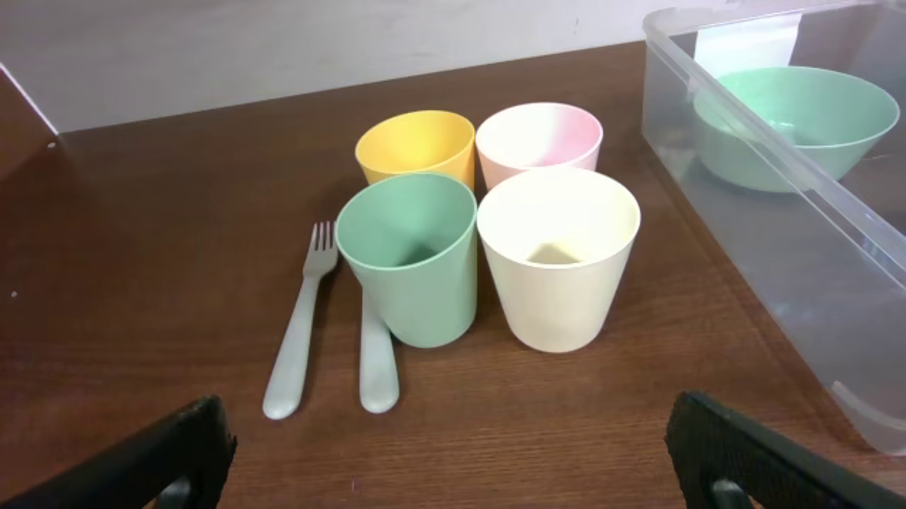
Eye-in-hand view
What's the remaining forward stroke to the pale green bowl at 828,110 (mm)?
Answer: 279
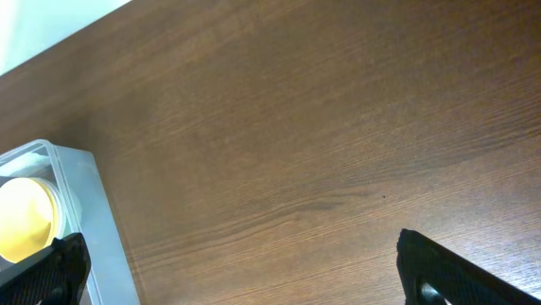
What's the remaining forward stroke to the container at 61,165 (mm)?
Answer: 282
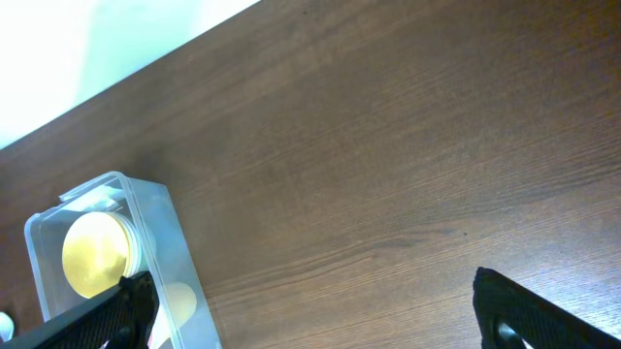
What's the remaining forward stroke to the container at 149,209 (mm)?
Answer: 301
